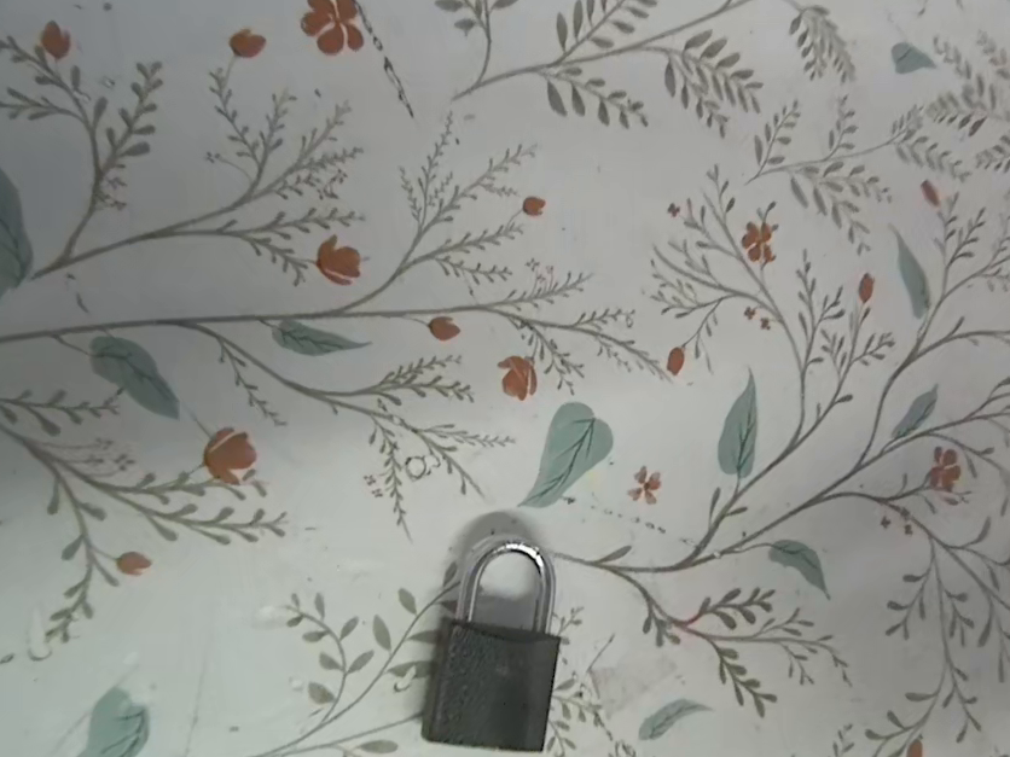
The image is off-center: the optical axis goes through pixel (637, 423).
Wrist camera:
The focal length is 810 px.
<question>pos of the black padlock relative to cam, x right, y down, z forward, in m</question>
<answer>(-0.021, 0.061, 0.207)</answer>
